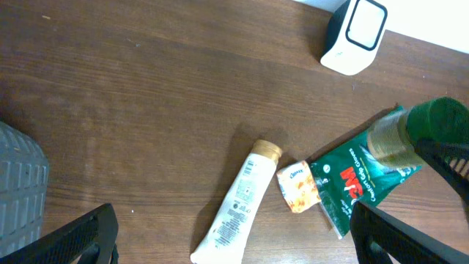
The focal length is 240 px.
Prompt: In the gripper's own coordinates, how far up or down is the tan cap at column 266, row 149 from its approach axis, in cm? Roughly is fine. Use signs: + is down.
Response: 11

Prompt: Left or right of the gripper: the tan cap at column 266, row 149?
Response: right

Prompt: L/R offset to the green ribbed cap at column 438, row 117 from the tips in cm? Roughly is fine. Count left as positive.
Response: -20

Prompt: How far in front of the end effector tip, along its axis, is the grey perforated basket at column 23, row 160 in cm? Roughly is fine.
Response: 12

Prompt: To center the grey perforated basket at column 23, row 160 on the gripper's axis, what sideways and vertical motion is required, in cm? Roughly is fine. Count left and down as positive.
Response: (20, 5)

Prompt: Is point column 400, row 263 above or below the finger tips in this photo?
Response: below

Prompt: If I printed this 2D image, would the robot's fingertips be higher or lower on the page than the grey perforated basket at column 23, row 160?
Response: lower

